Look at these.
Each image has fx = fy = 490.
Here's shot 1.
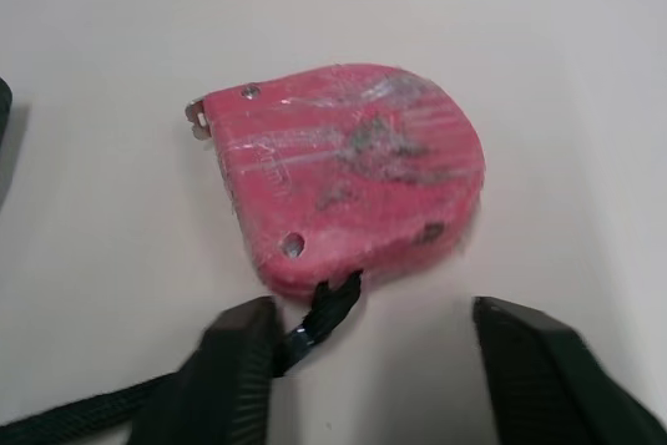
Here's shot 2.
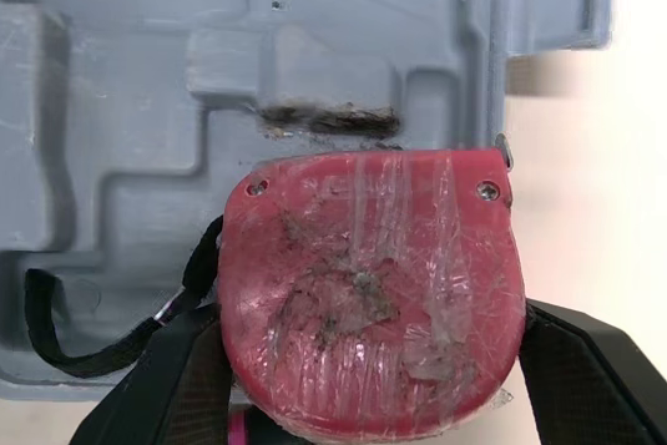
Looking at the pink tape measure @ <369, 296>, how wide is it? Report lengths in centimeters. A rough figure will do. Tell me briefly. The real width of the pink tape measure @ <369, 296> is roughly 5 centimeters.
